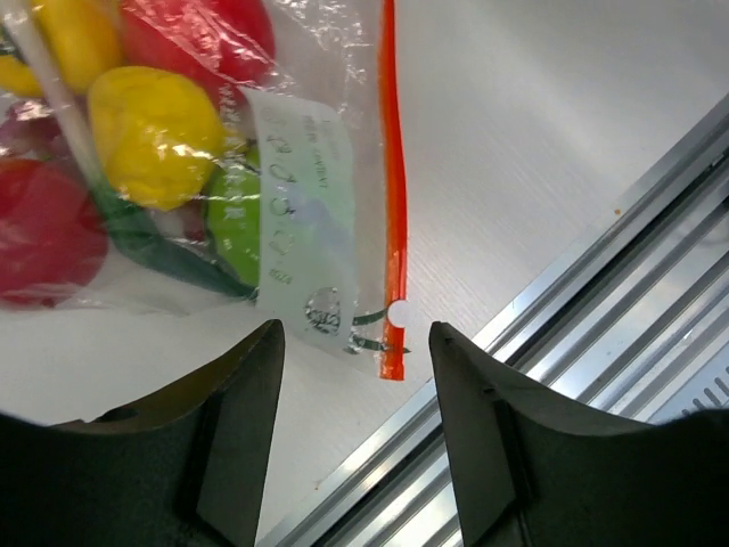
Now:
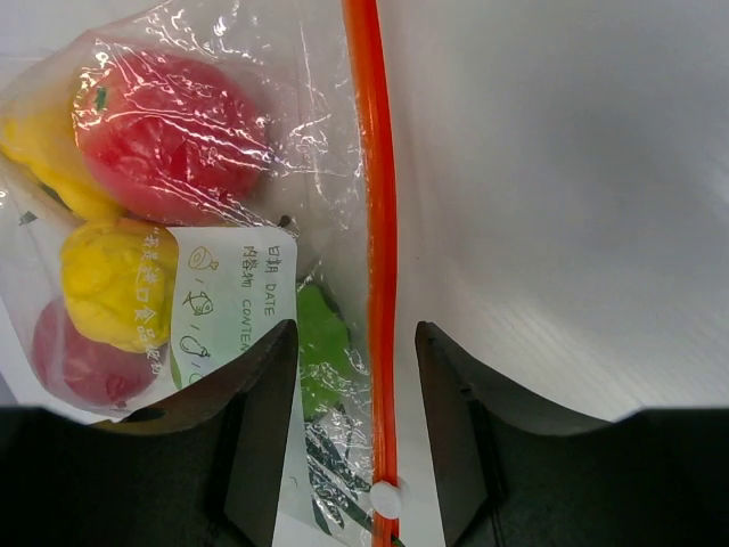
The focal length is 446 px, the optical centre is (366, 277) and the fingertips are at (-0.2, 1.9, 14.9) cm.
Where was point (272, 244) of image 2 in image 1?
[325, 118]
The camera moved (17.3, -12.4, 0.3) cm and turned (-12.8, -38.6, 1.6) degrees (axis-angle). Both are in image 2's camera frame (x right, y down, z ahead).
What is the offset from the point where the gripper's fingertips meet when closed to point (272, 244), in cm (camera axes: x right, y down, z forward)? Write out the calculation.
Same point in image 1: (325, 118)
Lens distortion: small
With the camera's turn undone = (325, 118) rotated by (12.8, 38.6, -1.6) degrees = (670, -62)
Disparity in x = 670 - 272 = 398 px
Pixels from centre = 670 - 366 = 304 px
Depth = (focal length × move right - pixels from centre × move ahead) / disparity = (446 × 17.3 - 304 × 0.3) / 398 = (7715.8 - 91.2) / 398 = 7624.6 / 398 = 19.2 cm
Right of the camera = (x - centre x) × depth / focal length = (272 - 366) × 19.2 / 446 = -4.0 cm
Down from the camera = (y - centre y) × depth / focal length = (244 - 277) × 19.2 / 446 = -1.4 cm
Offset = (right, down, depth) - fingertips = (-4.0, -1.4, 19.2) - (-0.2, 1.9, 14.9) = (-3.8, -3.3, 4.3) cm
If I closed now, would that point be between the fingertips? no
